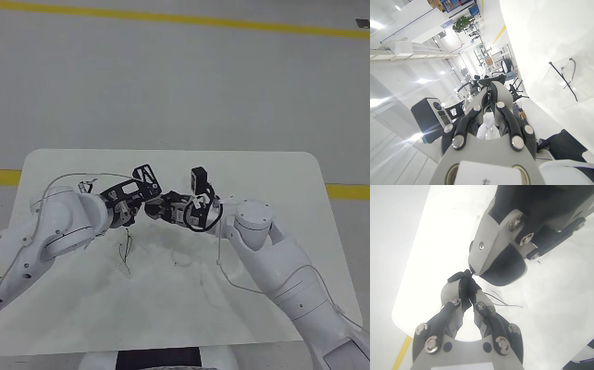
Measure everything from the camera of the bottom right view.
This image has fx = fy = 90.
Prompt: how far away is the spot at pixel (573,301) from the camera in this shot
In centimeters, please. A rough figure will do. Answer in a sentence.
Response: The distance from the camera to the spot at pixel (573,301) is 27 cm.

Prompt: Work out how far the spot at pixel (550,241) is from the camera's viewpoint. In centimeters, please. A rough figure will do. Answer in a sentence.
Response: The distance from the camera to the spot at pixel (550,241) is 8 cm.

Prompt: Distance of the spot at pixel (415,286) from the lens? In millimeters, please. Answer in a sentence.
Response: The spot at pixel (415,286) appears at a camera distance of 323 mm.

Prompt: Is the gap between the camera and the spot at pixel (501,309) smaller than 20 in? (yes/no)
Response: Yes.

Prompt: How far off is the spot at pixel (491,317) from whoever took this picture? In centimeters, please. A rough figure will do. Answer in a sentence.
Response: Looking through the camera, the spot at pixel (491,317) is about 8 cm away.

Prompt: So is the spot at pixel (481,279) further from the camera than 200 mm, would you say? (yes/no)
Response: Yes.

